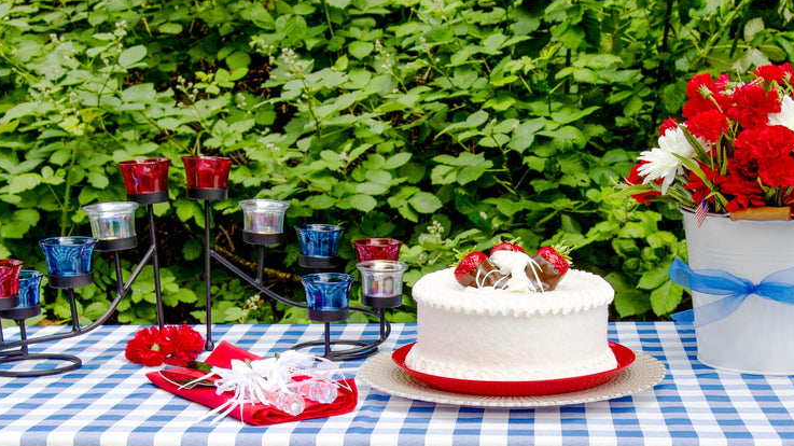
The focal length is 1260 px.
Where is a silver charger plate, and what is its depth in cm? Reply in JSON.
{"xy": [425, 393], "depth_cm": 137.2}
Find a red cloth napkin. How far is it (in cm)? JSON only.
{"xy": [248, 409], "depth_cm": 134.0}
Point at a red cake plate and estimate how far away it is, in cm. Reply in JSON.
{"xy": [518, 385], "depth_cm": 134.8}
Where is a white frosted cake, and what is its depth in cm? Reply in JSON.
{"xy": [511, 326], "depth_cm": 134.3}
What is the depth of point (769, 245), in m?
1.44
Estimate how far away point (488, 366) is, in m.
1.36
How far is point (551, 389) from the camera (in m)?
1.35
